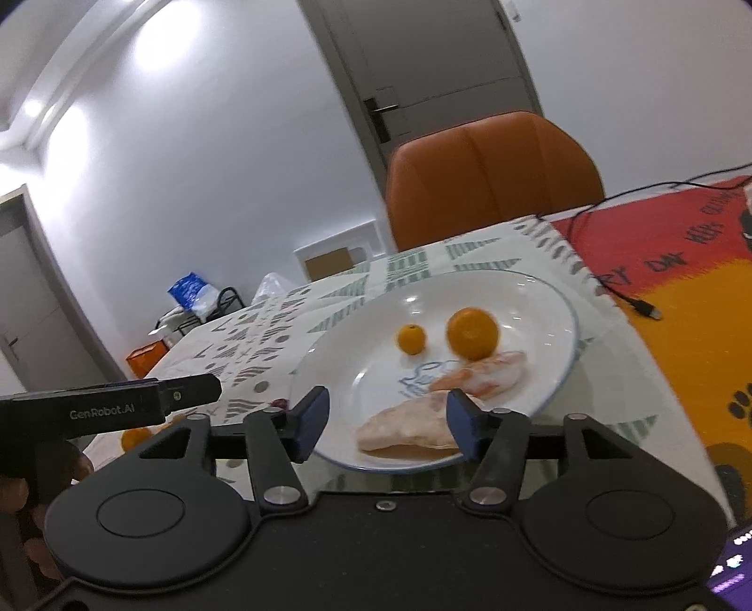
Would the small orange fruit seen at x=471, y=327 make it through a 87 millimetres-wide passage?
Yes.
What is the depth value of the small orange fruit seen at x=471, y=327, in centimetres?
24.1 centimetres.
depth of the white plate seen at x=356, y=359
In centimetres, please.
30.0 centimetres.
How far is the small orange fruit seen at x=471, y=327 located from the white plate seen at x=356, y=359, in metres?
0.107 metres.
